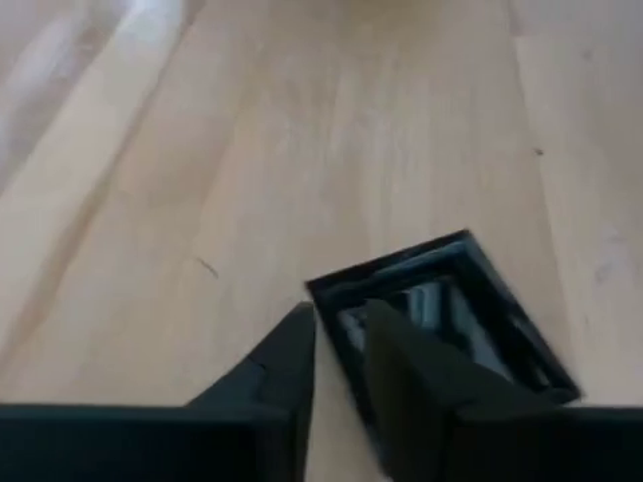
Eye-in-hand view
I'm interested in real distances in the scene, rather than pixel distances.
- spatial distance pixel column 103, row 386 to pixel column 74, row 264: 5 cm
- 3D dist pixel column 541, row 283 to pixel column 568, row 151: 8 cm
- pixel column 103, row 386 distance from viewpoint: 14 cm
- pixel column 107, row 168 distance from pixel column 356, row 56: 15 cm
